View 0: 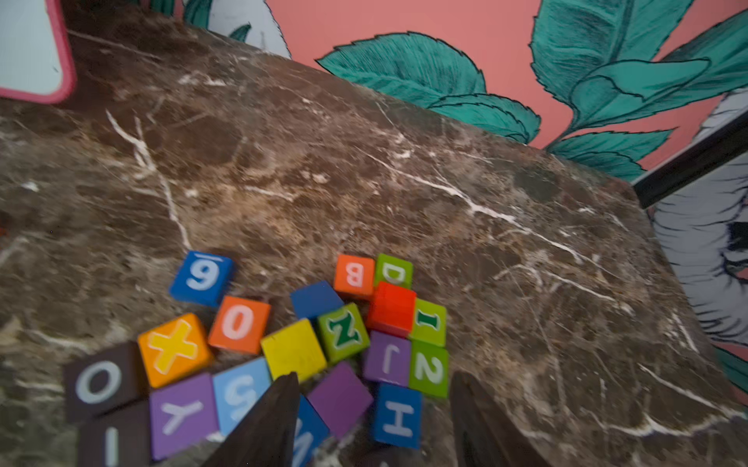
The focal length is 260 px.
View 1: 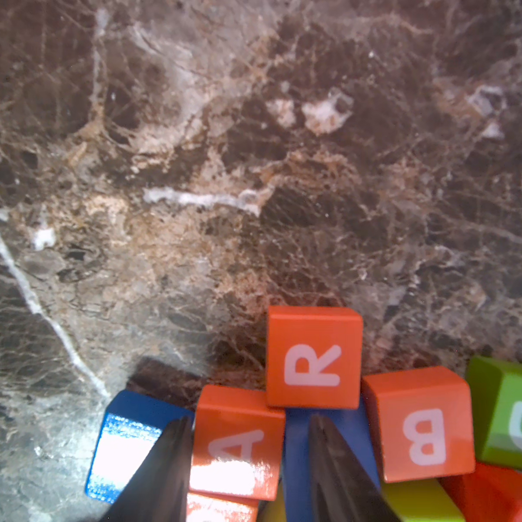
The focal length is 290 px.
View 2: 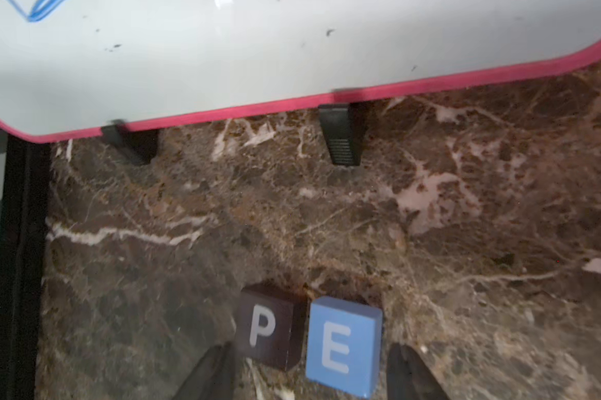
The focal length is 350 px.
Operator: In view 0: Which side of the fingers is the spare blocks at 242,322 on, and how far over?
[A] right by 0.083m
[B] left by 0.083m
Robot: B
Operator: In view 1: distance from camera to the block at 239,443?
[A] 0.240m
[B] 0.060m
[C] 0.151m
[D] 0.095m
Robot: D
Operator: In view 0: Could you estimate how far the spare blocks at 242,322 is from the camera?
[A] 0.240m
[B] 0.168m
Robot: B
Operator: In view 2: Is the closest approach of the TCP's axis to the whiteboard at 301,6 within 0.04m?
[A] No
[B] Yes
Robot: A
